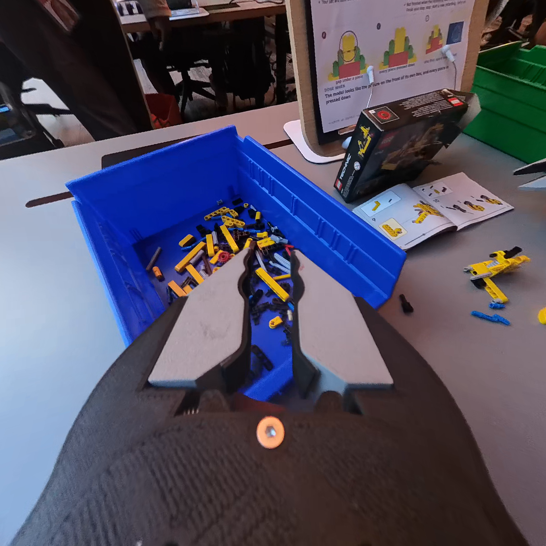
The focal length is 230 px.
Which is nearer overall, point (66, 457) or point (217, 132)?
point (66, 457)

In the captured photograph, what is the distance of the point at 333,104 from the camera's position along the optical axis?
1.048 feet

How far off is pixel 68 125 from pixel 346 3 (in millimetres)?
2726

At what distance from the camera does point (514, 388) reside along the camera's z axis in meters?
0.23

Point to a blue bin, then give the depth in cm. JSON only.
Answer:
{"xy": [322, 224], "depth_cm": 25.2}

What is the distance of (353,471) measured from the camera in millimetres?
44

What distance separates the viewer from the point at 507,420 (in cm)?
21.3

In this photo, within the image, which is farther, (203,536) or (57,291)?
(57,291)

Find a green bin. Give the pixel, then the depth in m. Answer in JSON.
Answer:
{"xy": [514, 97], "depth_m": 0.396}

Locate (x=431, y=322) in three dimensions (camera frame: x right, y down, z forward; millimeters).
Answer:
(183, 57, 265)

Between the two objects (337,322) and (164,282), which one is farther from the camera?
(164,282)

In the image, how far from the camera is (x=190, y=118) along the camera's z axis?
1.97 m

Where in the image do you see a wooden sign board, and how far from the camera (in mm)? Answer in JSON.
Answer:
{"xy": [384, 59], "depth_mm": 322}

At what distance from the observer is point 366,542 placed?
37mm

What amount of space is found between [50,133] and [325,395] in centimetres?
283.5

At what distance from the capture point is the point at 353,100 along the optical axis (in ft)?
1.08

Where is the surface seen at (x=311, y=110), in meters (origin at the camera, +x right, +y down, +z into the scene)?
(0.053, -0.224, 0.315)

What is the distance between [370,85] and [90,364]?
506 millimetres

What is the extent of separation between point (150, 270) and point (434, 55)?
20.74 inches

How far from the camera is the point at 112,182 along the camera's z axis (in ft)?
0.88
